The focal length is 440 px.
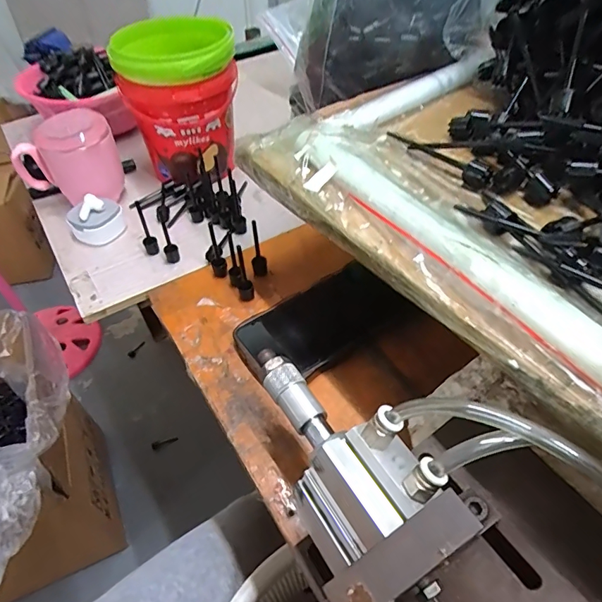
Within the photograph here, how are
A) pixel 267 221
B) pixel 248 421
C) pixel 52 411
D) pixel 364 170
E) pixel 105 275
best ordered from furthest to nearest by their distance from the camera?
pixel 52 411 > pixel 267 221 > pixel 105 275 > pixel 248 421 > pixel 364 170

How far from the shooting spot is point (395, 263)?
10.08 inches

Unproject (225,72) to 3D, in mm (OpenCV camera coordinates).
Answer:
(-82, -246, 476)

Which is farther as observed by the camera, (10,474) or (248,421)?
(10,474)

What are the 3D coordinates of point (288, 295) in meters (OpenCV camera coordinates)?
(-0.012, -0.005, 0.416)

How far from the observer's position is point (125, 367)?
1239 mm

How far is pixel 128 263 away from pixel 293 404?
0.290m

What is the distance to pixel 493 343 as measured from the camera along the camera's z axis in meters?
0.216

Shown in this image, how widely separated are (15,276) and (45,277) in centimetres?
8.9

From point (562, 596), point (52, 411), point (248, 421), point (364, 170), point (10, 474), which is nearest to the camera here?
point (562, 596)

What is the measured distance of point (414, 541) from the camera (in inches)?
7.20

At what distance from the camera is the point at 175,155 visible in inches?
20.33

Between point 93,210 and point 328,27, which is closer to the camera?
point 328,27

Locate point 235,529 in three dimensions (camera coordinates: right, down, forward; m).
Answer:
(-0.073, 0.253, 0.471)

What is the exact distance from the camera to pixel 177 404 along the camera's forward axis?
118.8 cm

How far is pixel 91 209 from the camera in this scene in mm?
468

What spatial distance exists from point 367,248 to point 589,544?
19.5cm

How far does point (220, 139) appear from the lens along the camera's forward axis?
52.3 centimetres

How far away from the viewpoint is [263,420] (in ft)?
1.096

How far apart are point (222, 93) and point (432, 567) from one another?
18.83 inches

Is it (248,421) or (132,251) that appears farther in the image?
(132,251)

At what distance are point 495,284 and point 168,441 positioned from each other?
1.022m

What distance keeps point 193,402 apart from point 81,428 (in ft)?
1.003
